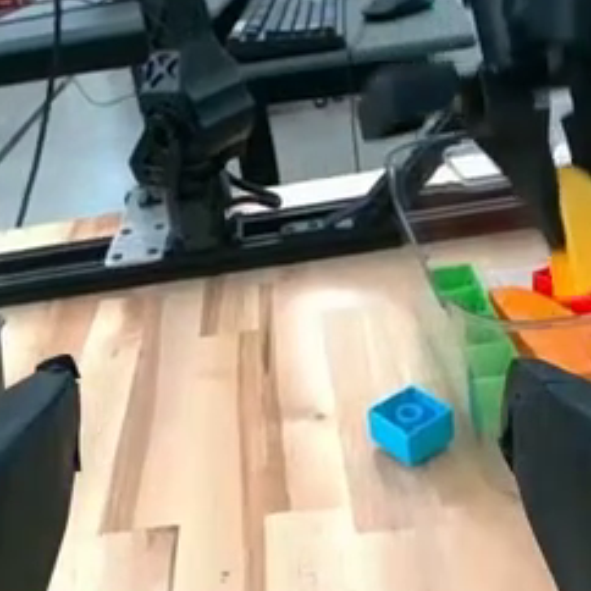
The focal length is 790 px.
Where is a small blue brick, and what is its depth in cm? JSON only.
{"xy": [411, 416], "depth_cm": 42.0}
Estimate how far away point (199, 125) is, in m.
0.588
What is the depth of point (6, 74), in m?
1.129
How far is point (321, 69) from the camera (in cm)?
103.8
